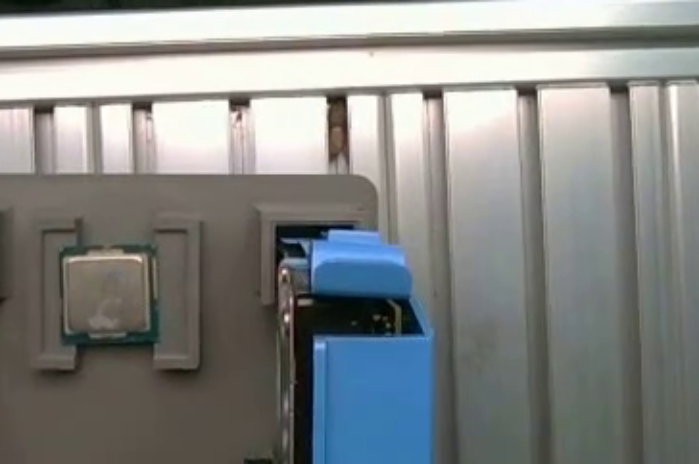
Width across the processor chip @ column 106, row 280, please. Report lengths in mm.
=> 35 mm.
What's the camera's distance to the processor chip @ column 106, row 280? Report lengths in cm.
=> 28.8 cm.
